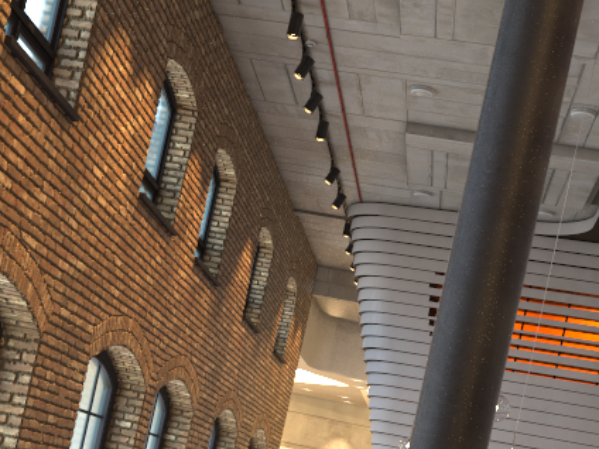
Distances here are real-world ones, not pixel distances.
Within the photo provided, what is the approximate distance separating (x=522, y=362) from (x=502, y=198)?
561 inches

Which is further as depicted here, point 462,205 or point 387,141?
point 387,141

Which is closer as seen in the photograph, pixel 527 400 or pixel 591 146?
pixel 591 146

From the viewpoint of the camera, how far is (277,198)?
763 inches

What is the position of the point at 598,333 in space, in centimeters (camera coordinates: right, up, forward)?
(429, -162, 1870)

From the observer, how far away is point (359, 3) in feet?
41.0

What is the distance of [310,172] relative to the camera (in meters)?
18.9

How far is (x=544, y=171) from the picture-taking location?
645 cm

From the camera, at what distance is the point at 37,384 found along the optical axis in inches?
378

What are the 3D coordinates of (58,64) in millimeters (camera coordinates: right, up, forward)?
(-1823, 1207, 9590)

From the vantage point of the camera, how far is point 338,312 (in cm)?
3136

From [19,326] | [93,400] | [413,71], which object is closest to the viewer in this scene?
[19,326]

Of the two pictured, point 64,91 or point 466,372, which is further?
point 64,91

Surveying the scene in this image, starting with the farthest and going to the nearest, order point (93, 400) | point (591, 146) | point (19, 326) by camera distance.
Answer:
point (591, 146), point (93, 400), point (19, 326)

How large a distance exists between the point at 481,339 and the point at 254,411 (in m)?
15.3

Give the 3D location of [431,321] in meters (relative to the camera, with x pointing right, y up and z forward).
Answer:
(1.99, -1.48, 19.28)

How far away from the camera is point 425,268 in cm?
1940

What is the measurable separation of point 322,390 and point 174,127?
24.5 m

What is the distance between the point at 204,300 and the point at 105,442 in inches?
110

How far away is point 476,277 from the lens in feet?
20.5

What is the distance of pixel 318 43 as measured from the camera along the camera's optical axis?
1369 centimetres

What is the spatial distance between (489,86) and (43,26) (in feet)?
13.3

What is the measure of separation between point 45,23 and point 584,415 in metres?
11.4
